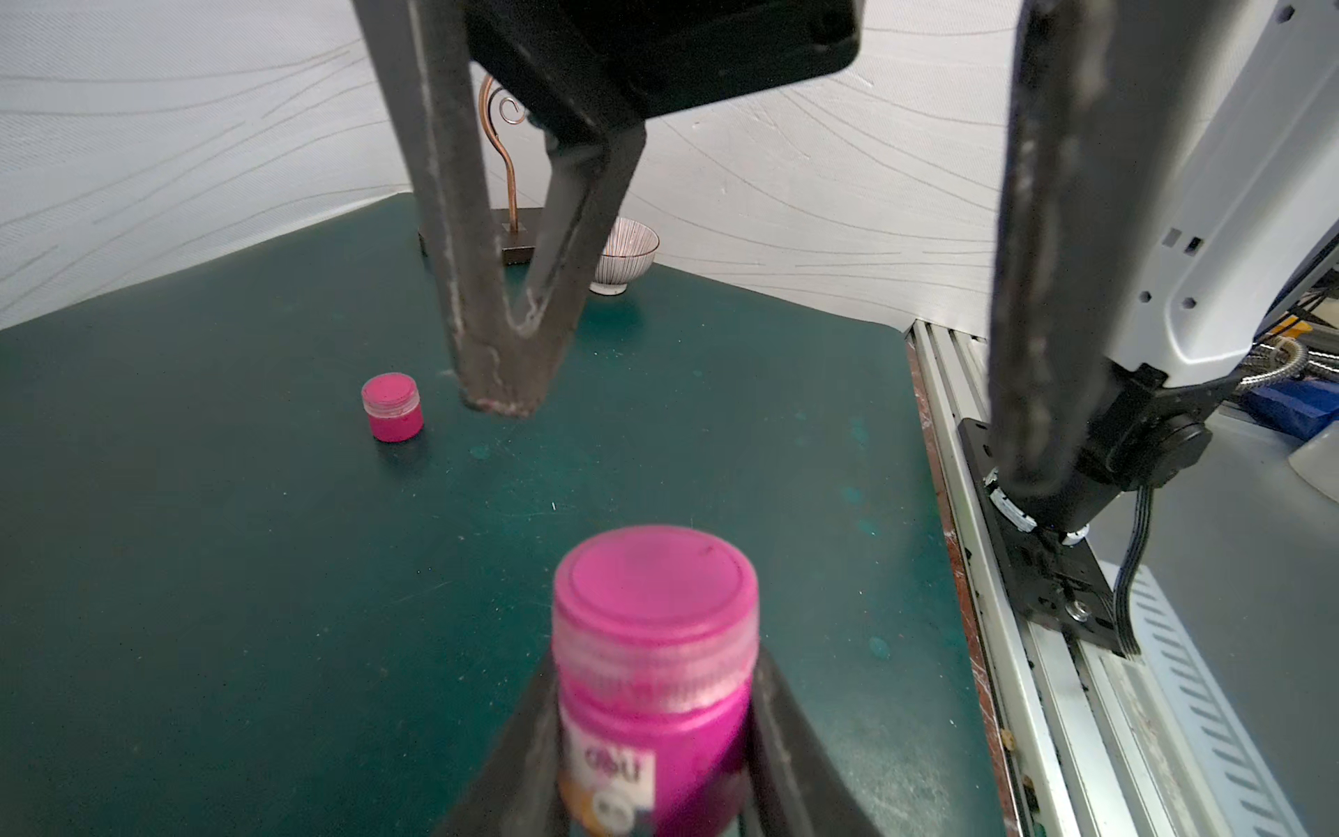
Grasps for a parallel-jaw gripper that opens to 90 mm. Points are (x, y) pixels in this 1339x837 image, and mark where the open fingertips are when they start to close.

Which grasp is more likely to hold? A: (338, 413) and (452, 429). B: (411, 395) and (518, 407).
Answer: A

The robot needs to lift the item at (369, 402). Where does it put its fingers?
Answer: [[351, 430], [439, 411]]

